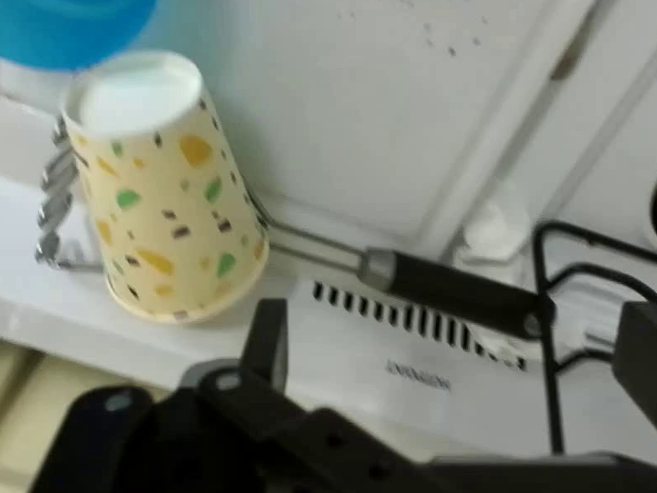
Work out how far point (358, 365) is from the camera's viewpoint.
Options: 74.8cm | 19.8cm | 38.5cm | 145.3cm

38.5cm

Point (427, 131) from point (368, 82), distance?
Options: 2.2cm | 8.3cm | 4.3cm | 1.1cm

4.3cm

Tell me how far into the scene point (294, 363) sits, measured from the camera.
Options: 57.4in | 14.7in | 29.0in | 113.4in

14.7in

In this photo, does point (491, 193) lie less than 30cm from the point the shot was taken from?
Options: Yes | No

No

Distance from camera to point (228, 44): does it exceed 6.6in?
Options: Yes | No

Yes

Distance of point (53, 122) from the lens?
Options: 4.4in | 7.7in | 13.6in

13.6in

